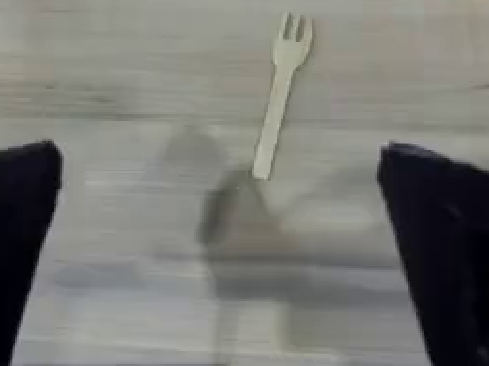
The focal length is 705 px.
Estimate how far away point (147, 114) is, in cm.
47.1
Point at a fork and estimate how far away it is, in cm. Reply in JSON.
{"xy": [278, 91], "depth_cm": 46.3}
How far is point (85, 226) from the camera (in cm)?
46.5
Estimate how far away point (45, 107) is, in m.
0.48
